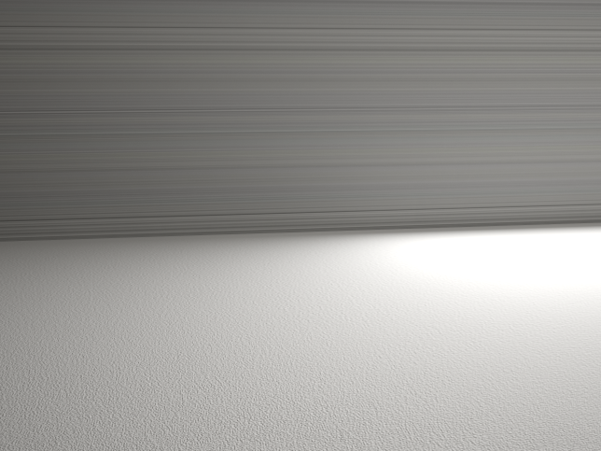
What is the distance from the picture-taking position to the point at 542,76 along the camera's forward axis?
399 cm

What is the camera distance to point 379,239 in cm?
380

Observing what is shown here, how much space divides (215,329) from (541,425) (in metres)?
1.06

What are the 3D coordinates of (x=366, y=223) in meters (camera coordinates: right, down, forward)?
(0.32, -0.01, 4.01)

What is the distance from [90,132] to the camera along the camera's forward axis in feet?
12.3

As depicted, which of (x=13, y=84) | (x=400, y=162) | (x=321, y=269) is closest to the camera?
(x=321, y=269)

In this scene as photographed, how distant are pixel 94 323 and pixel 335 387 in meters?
0.90

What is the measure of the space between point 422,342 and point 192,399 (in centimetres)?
73

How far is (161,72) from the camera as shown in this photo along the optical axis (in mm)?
3749

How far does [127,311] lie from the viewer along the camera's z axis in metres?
2.72

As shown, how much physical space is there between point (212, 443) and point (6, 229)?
7.76 feet

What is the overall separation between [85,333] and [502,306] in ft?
4.39

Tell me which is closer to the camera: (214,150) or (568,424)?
(568,424)

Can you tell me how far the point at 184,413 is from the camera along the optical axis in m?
1.93

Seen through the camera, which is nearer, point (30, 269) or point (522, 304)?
point (522, 304)

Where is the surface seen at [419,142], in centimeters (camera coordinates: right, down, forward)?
(58, -40, 397)

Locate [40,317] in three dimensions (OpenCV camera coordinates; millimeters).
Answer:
(-830, 291, 2664)

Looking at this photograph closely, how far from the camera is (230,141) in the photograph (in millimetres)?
3851

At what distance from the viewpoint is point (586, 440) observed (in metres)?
1.77

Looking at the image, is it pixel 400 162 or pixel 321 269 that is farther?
pixel 400 162

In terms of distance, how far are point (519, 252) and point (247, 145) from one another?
133 cm

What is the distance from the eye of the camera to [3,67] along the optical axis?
144 inches

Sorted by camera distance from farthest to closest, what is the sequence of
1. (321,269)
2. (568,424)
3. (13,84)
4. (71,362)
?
(13,84)
(321,269)
(71,362)
(568,424)
